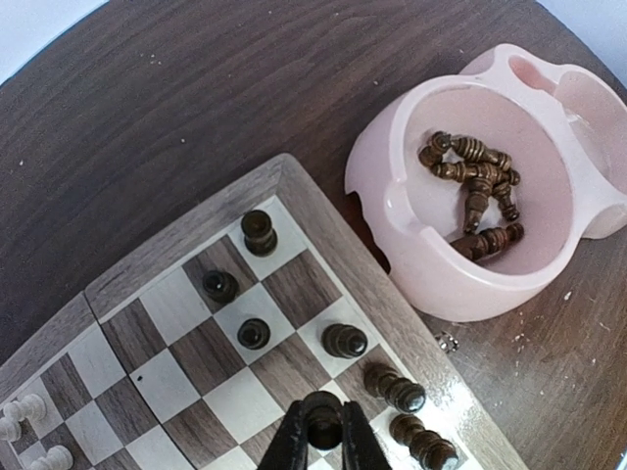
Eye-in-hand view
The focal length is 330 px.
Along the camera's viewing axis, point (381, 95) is 22.9 centimeters out.
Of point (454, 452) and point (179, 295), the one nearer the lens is point (454, 452).
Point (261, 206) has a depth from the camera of 17.3 centimeters.
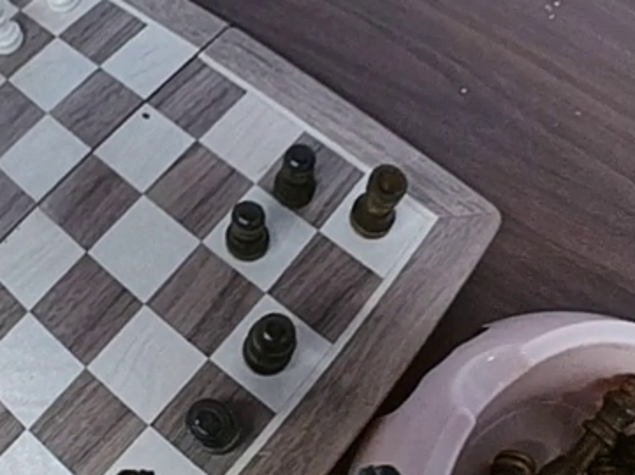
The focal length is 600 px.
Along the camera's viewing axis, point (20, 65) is 23.2 centimeters out.
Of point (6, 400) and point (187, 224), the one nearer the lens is point (6, 400).
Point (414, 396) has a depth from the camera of 20.1 centimeters.
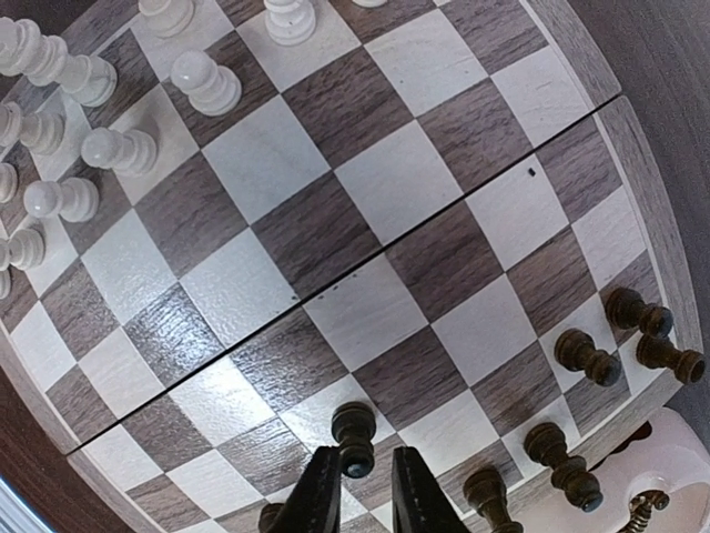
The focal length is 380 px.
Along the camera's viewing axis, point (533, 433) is 13.0 centimeters out.
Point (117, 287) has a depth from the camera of 11.3 centimeters.
